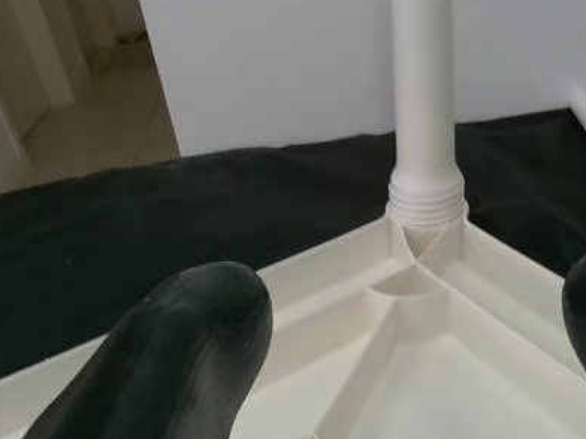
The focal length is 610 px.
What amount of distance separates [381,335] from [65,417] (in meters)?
0.278

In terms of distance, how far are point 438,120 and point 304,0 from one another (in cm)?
27.8

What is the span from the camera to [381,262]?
15.53 inches

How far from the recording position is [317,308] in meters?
0.353

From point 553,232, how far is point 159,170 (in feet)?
1.227

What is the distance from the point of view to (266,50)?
0.589 m

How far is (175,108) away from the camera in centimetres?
61.1

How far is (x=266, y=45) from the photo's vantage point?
0.587 m

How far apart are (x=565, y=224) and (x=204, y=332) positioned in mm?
438

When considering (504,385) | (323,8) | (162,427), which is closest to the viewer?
(162,427)

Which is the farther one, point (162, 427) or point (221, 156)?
point (221, 156)

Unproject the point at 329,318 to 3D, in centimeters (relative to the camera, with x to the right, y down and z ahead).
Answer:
(2.1, 5.7, 34.6)

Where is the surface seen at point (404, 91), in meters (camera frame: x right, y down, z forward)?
(0.063, -0.071, 0.338)

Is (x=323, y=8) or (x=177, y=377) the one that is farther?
(x=323, y=8)

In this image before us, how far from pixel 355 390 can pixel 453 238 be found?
0.124m

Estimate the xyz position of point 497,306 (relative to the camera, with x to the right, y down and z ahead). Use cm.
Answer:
(12.6, 5.4, 36.2)

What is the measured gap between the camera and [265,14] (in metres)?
0.575

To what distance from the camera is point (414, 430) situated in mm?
296

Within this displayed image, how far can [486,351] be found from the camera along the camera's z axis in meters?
0.317

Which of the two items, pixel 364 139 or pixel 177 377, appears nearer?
pixel 177 377

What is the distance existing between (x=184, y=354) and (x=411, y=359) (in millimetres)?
277

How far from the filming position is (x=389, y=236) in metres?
0.395

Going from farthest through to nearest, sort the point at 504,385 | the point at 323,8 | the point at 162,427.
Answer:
the point at 323,8 → the point at 504,385 → the point at 162,427
